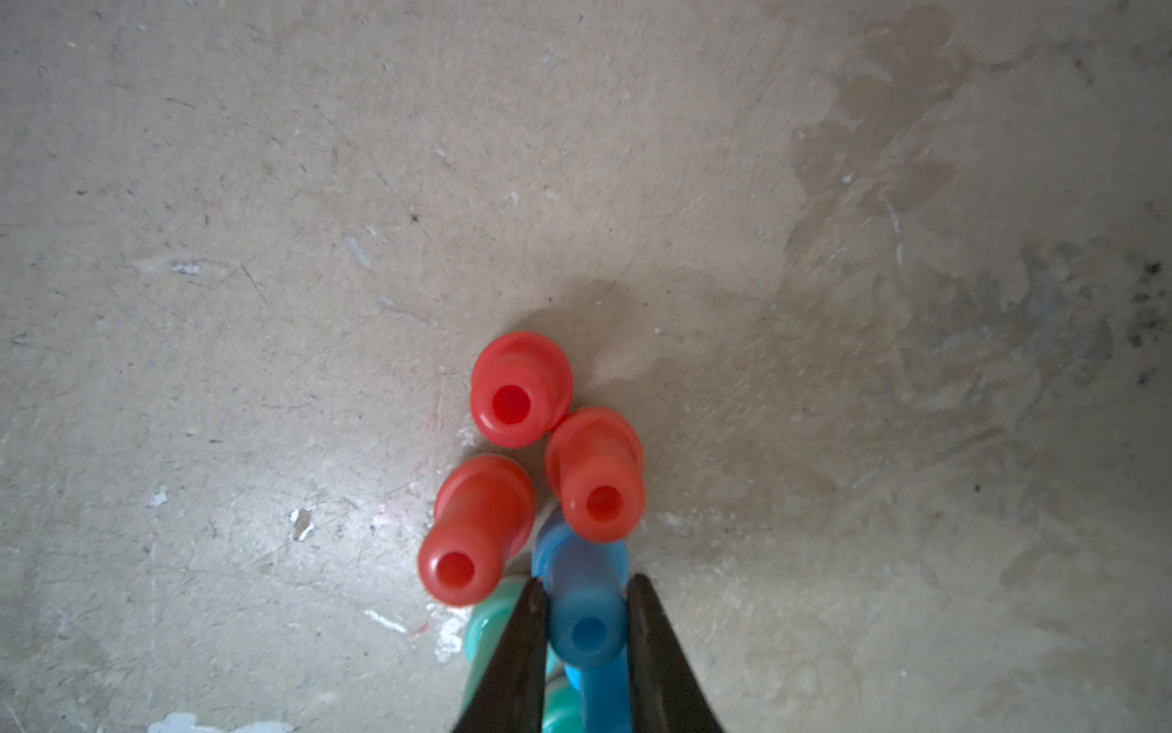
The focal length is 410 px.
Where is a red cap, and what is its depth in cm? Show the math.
Location: (596, 449)
Opposite edges: (592, 407), (598, 542)
Apparent span = sqrt((598 - 592)**2 + (542 - 407)**2) = 135 px
Physical span ~ 3.2 cm
Depth = focal length * physical span / apparent span = 410 * 3.2 / 135 = 9.7 cm
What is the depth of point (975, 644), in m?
0.13
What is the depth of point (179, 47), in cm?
10.3
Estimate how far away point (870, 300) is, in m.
0.12
